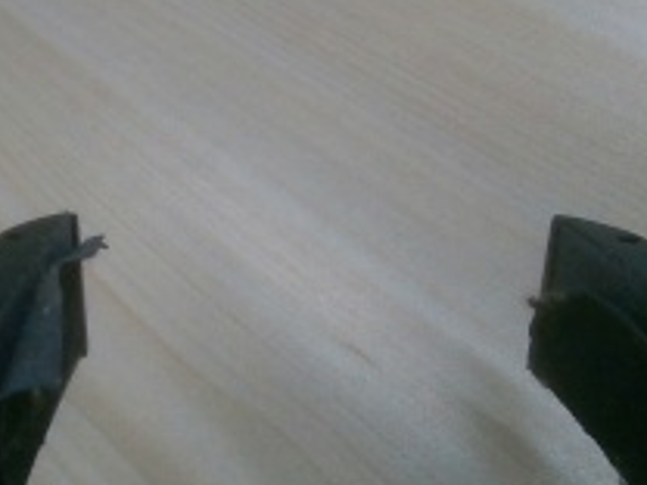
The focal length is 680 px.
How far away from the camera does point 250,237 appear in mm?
145

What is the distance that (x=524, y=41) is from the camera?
167 millimetres

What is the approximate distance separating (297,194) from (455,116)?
1.62 inches

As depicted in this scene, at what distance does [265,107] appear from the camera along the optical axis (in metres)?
0.16

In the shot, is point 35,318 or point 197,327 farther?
point 197,327

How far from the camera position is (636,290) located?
0.08 meters

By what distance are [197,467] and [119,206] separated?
0.197 feet

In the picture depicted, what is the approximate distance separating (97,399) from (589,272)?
0.09 m

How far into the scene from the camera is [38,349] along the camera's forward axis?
0.08 metres

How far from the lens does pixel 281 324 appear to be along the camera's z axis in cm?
13.6

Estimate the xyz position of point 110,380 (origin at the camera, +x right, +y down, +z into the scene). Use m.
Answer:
(-0.042, 0.027, 0.131)

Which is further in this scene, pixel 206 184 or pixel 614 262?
pixel 206 184

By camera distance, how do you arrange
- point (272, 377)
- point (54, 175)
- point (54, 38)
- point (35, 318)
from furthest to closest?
point (54, 38)
point (54, 175)
point (272, 377)
point (35, 318)

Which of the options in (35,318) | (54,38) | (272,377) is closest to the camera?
(35,318)

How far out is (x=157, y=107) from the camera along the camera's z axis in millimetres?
162

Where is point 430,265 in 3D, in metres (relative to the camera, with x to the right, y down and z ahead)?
(0.021, 0.005, 0.141)

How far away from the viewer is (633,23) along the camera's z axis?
169 millimetres

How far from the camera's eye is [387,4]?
17.4 centimetres

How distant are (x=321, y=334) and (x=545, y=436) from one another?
4.3 centimetres

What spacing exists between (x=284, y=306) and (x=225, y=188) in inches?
1.24

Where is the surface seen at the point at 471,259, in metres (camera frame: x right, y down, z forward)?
(0.029, 0.003, 0.142)

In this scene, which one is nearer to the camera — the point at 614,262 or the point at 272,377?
the point at 614,262

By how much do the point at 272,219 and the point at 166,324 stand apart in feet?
0.10
